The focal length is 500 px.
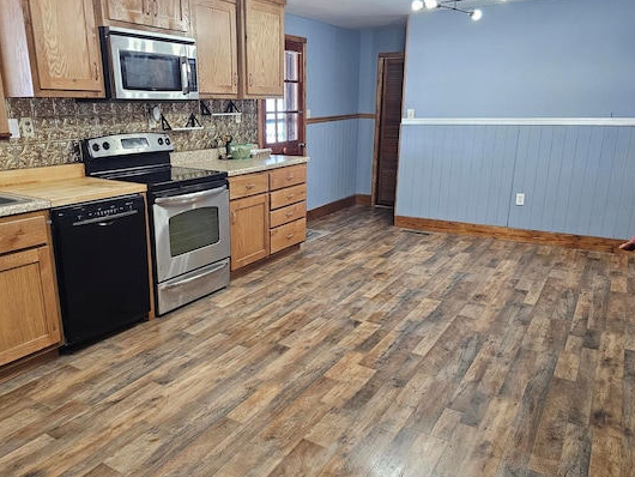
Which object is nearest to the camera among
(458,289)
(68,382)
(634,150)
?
(68,382)

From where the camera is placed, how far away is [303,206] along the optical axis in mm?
4698

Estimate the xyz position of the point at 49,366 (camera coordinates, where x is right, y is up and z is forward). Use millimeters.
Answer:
(-1432, -682, 2593)

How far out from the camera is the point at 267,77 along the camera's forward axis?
4401mm

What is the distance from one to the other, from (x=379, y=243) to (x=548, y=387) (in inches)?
107

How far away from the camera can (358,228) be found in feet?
18.7

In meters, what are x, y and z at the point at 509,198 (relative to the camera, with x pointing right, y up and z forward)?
(1.93, 0.40, 5.16)

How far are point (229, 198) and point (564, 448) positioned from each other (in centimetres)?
259

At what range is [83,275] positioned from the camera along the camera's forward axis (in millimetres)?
2657

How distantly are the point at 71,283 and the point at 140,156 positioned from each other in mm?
1258

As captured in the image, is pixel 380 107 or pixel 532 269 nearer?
pixel 532 269

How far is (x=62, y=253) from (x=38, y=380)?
0.65 m

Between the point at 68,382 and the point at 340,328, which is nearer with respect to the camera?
the point at 68,382

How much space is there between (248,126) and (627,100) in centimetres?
337

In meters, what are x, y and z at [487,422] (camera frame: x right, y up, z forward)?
(0.75, -0.81, 2.22)

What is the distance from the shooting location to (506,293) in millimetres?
3766

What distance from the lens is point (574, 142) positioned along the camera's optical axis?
4.77 meters

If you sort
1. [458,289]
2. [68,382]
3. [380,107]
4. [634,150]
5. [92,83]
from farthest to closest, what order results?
[380,107] > [634,150] > [458,289] > [92,83] > [68,382]

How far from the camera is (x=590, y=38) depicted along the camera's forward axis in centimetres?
460

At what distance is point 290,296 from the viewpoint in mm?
3635

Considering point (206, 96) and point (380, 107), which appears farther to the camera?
point (380, 107)

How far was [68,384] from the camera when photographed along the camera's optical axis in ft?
7.96

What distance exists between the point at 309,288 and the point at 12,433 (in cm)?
220
